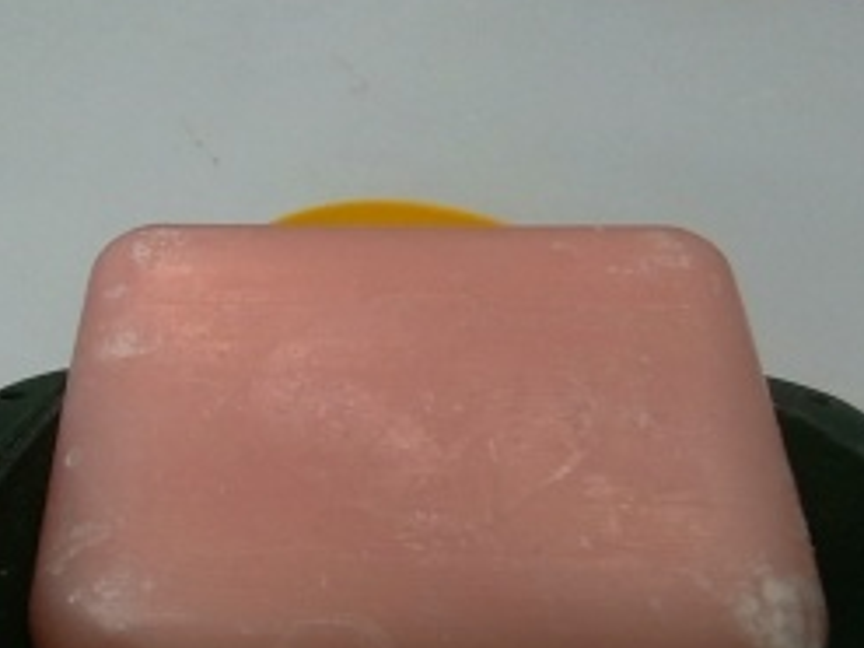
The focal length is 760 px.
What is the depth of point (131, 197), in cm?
31.3
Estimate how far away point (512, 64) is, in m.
0.326
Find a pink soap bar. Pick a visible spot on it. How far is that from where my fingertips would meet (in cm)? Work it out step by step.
Where the fingertips would meet: pixel (398, 425), depth ≈ 11.2 cm
Pink soap bar: pixel (425, 495), depth ≈ 7.0 cm
Ahead = object depth − fingertip depth = 7.0 − 11.2 = -4.2 cm
Right of the fingertips ≈ -0.1 cm
Down from the fingertips ≈ 0.4 cm
Distance = √(ahead² + right² + down²) = √((-4.2)² + (-0.1)² + 0.4²) = 4.2 cm
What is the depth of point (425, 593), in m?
0.066
